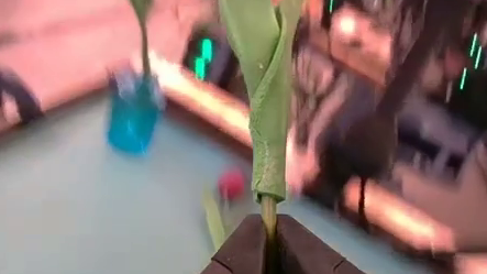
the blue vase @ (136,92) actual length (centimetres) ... 10.5
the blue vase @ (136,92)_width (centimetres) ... 6.3
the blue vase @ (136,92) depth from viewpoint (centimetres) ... 44.1
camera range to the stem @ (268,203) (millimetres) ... 100
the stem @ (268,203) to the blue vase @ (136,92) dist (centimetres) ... 38.1
